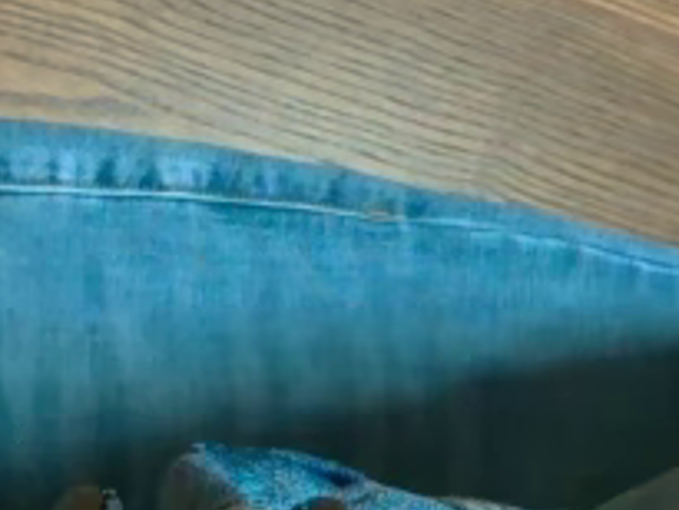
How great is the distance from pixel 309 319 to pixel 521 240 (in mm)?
82

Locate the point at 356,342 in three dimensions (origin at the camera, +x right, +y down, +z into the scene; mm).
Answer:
(4, 27, 346)

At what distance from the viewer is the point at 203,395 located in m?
0.32

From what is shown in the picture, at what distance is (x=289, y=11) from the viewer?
1.155 ft

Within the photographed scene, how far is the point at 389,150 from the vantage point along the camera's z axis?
0.36 m

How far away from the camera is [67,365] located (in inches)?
12.16

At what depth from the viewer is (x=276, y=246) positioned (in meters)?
0.34

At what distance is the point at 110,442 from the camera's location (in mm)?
312

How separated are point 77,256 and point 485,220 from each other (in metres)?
0.14

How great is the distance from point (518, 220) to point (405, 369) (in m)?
0.07

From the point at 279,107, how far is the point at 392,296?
71 mm

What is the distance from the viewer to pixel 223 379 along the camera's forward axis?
0.33m

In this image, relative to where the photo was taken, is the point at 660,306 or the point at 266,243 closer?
the point at 266,243

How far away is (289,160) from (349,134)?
2.3 cm

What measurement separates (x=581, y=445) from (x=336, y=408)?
8.7 centimetres

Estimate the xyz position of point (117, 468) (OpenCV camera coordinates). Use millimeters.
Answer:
(-65, 62, 312)

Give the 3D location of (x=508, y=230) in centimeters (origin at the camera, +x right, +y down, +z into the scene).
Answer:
(5.6, -0.9, 37.4)

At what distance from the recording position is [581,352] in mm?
377

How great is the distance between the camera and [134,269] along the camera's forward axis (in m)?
0.32
